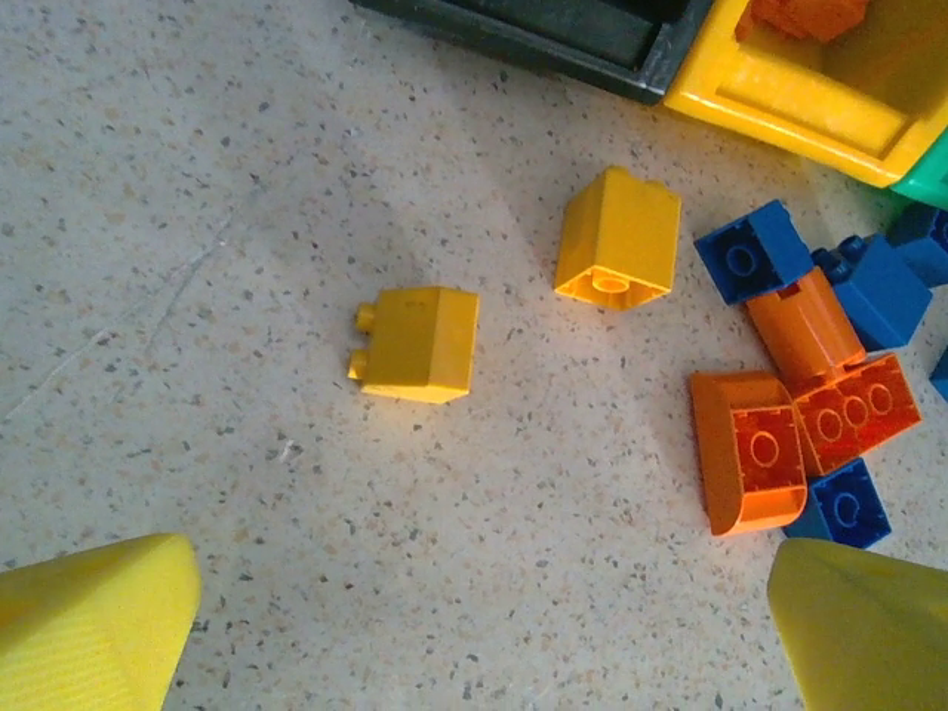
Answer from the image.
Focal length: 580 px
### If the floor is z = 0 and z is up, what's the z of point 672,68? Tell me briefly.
Its height is 3.9 cm.

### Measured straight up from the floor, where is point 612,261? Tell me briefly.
Its height is 3.2 cm.

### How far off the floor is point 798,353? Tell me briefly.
Its height is 1.9 cm.

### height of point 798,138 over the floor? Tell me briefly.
Its height is 3.3 cm.

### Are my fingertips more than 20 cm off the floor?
no

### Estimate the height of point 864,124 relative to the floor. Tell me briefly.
Its height is 4.2 cm.

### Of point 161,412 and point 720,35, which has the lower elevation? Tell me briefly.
Point 161,412 is lower.

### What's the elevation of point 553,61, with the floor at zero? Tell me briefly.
Its height is 2.7 cm.

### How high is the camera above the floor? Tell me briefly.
The camera is at 19.4 cm.

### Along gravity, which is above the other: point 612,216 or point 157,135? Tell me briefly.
Point 612,216 is higher.

